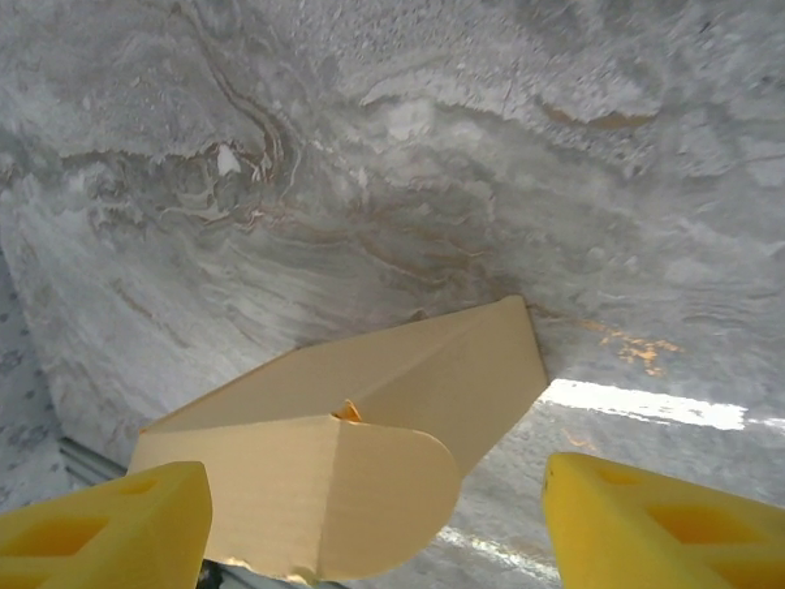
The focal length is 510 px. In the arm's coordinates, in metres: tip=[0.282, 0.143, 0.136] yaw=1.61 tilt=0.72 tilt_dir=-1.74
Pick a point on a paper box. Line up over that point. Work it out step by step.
Paper box: at (337, 451)
Going straight down, the gripper lands at: (599, 302)
Gap right in the picture ≈ -0.028 m
Gap up in the picture ≈ -0.015 m
Picture right, in the arm's axes = (cos(yaw), sin(yaw)) = (cos(1.61), sin(1.61)) = (-0.039, 0.999)
Picture up, in the arm's axes = (-sin(yaw), cos(yaw)) = (-0.999, -0.039)
Move = gap right * picture right + gap up * picture up = -0.028 * (-0.039, 0.999) + (-0.015) * (-0.999, -0.039) = (0.016, -0.027) m
Goal = tip + move = (0.282, 0.143) + (0.016, -0.027) = (0.298, 0.116) m
Distance to move = sqrt(0.016^2 + (-0.027)^2) = 0.031 m
Lined up before moving (within 0.02 m)? 0.031 >= 0.02, so no
